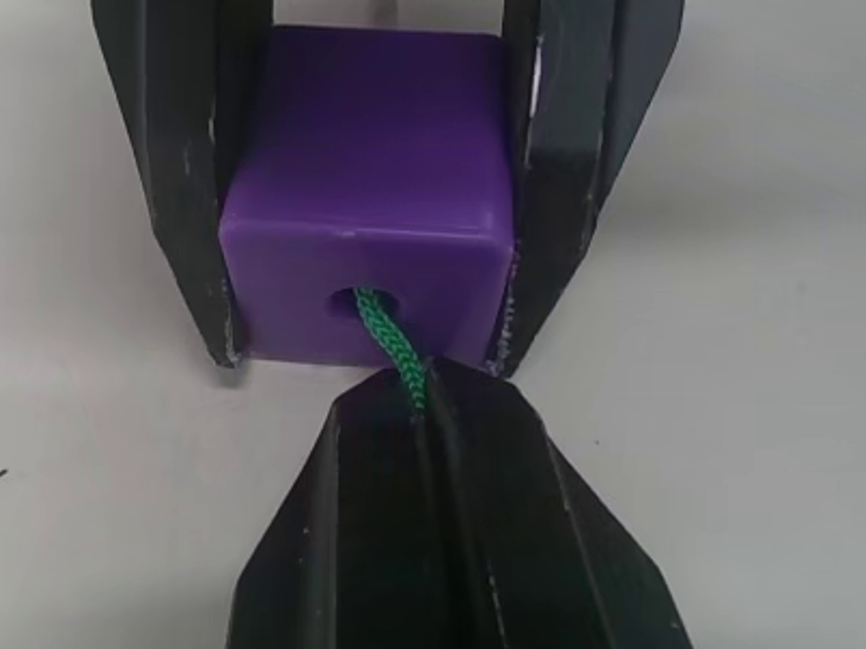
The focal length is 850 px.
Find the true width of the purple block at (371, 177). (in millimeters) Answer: ~29 millimeters
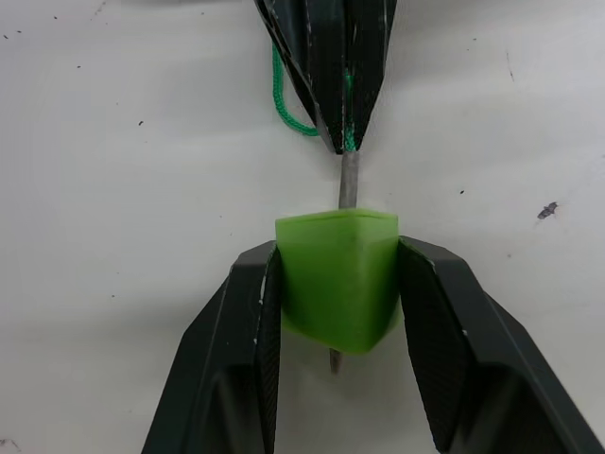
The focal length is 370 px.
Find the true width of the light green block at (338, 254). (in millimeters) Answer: ~27 millimeters
